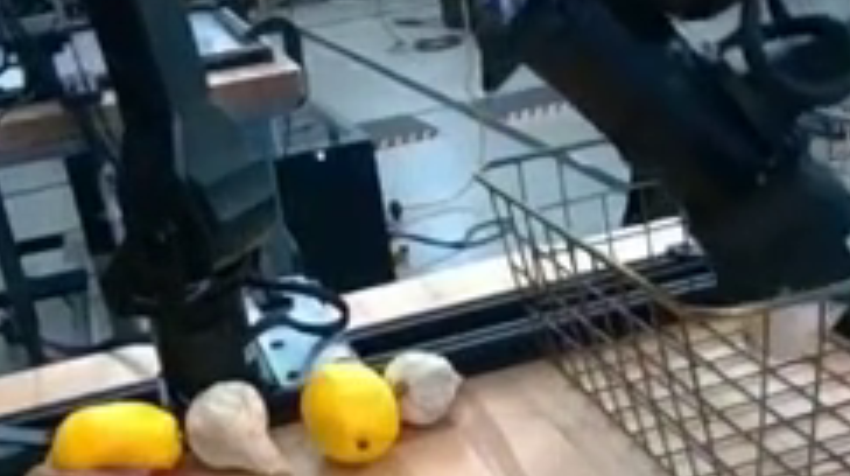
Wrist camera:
Would the whitish garlic bulb located at x=225, y=421 be in the half of this photo touching the neighbouring image if the neighbour went on the left?
Yes.

Moving the whitish garlic bulb located at x=225, y=421 away from the photo's centre by pulling: which side is the puller on, right or left?
Left.

